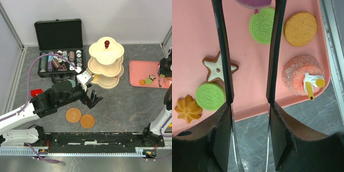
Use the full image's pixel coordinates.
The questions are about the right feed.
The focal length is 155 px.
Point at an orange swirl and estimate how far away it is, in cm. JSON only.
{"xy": [187, 109], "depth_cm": 23.1}
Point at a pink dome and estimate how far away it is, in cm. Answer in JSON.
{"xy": [297, 73], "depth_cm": 19.7}
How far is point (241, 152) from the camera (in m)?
0.28
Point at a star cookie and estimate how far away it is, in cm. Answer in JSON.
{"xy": [210, 68], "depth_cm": 21.2}
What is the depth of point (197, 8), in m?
0.19
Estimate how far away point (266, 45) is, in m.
0.21
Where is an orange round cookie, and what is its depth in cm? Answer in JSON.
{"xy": [300, 29], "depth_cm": 19.8}
